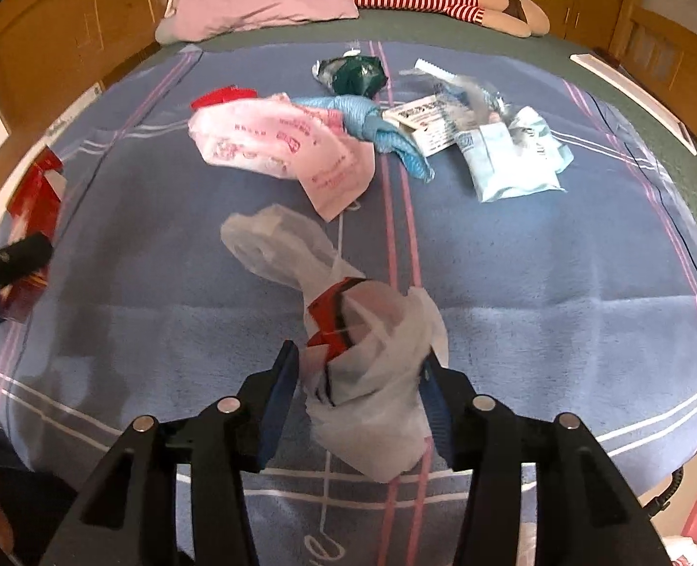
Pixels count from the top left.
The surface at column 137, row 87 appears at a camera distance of 35 cm.
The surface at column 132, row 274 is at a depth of 17 cm.
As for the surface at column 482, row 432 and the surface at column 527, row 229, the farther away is the surface at column 527, row 229.
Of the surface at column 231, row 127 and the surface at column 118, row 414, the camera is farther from the surface at column 231, row 127.
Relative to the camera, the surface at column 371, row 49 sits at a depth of 36 cm.
